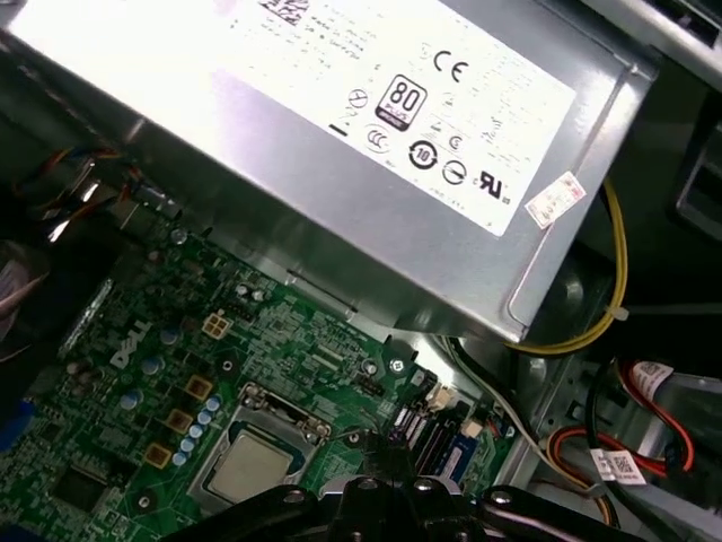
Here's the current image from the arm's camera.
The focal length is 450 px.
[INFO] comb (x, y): Not in frame
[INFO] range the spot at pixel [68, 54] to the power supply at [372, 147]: 0.067m
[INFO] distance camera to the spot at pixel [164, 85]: 0.095m
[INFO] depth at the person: Not in view
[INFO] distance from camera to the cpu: 0.220m
